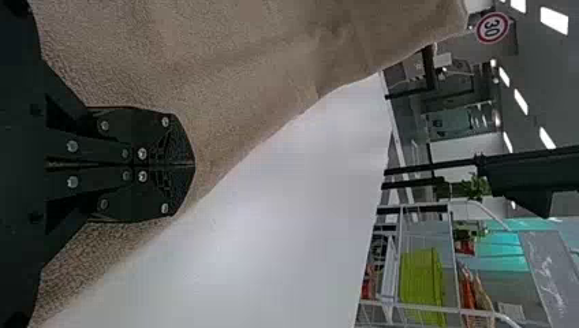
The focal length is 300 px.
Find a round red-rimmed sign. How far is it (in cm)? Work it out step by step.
Location: (493, 23)
Edges: (482, 18), (502, 37)
Span in the image = √((502 - 482)² + (37 - 18)²) = 28 px
Real span ≈ 44.8 cm
Depth = focal length · real span / span in the image = 300 · 44.8 / 28 = 480.0 cm
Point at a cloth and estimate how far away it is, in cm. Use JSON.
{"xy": [228, 63], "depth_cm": 28.4}
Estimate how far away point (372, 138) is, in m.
0.760
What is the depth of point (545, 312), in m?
1.391
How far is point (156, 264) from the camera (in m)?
0.194
